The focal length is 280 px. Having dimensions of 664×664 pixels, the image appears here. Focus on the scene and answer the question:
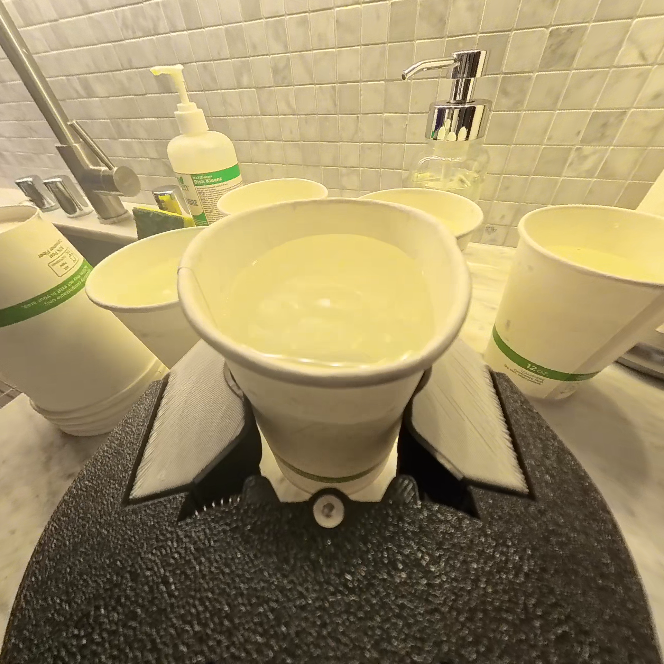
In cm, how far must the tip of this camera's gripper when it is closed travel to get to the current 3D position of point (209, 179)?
28.6

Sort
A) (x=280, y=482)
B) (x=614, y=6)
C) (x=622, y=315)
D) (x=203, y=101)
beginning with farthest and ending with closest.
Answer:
(x=203, y=101), (x=614, y=6), (x=280, y=482), (x=622, y=315)

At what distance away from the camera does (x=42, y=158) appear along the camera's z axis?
1.981ft

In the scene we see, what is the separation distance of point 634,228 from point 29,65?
68.8 centimetres

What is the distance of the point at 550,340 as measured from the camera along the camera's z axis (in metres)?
0.16

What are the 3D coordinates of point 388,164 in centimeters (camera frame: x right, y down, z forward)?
(7.0, -21.0, 34.9)

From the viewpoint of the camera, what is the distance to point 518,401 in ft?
0.26

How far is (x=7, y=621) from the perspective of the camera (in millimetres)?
133

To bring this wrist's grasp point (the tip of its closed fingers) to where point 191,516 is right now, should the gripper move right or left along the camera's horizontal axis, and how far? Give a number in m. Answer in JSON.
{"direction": "left", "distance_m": 0.028}

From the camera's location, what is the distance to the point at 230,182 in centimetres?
34.9

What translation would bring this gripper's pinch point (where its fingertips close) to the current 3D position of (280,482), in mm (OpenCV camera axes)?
(-32, 107, 19)

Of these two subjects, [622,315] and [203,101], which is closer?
[622,315]

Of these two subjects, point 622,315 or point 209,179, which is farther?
point 209,179

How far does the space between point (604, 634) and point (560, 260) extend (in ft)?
0.46

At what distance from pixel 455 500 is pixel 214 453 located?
0.186ft

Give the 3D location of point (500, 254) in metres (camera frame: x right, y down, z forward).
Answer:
(0.210, -0.097, 0.347)

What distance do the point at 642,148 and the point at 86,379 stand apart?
0.49 meters

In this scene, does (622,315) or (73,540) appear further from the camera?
(622,315)

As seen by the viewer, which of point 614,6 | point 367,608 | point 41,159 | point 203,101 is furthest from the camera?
point 41,159

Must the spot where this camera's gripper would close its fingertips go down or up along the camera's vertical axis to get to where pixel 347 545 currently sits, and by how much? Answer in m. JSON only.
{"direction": "down", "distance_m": 0.051}

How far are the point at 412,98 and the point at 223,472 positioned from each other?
0.38 m

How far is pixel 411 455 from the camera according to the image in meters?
0.07

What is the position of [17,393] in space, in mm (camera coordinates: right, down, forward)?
(-515, 100, 456)

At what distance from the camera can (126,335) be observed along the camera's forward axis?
19.2 cm

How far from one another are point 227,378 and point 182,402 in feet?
0.04

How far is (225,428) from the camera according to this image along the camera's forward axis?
7.1 centimetres

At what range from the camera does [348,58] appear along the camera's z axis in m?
0.30
